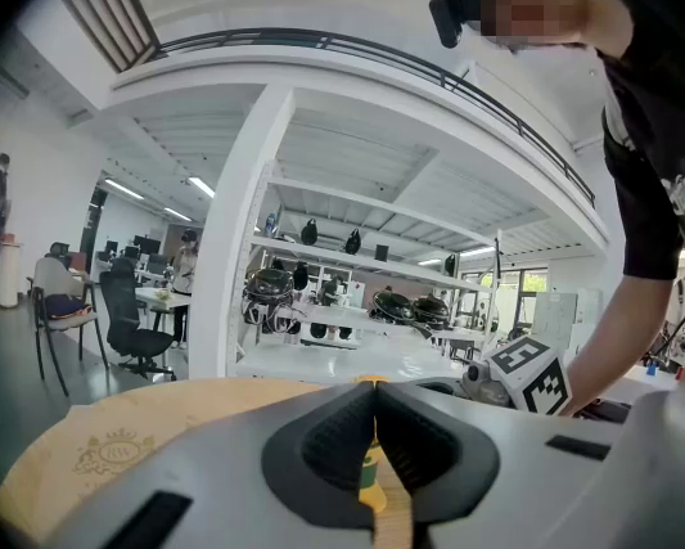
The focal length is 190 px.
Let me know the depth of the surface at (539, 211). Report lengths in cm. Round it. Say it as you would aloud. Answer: one hundred ninety-seven centimetres
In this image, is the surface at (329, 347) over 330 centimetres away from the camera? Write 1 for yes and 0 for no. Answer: 0
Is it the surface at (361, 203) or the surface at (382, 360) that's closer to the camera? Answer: the surface at (361, 203)
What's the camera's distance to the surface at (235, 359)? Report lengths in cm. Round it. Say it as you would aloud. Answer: one hundred nineteen centimetres
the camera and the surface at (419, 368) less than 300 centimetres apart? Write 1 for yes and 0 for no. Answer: 1
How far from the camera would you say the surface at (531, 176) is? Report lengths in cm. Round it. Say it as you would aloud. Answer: one hundred forty-one centimetres
